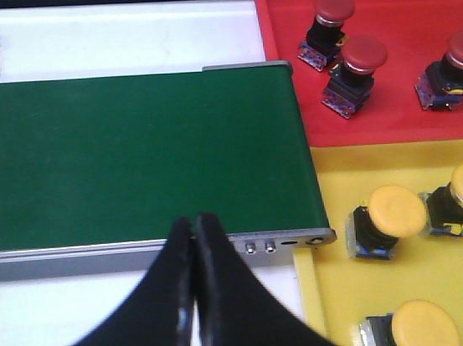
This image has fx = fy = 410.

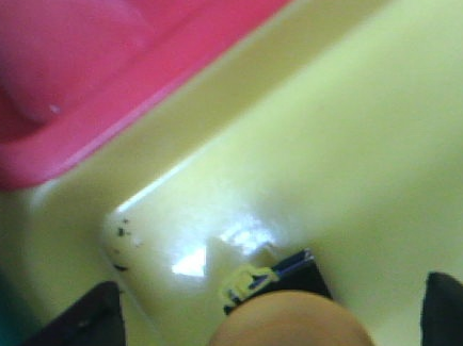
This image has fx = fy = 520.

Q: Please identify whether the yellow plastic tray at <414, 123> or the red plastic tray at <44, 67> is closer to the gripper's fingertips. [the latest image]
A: The yellow plastic tray.
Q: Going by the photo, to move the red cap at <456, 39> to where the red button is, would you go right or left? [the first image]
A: Left.
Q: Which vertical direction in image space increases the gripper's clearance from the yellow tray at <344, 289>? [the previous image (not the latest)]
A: Up.
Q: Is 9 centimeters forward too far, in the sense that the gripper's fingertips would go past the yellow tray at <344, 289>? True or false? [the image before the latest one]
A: False.
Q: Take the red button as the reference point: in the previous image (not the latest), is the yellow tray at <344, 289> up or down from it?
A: Down.
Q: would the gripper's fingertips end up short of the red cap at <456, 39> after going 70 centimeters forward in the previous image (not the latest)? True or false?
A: False.
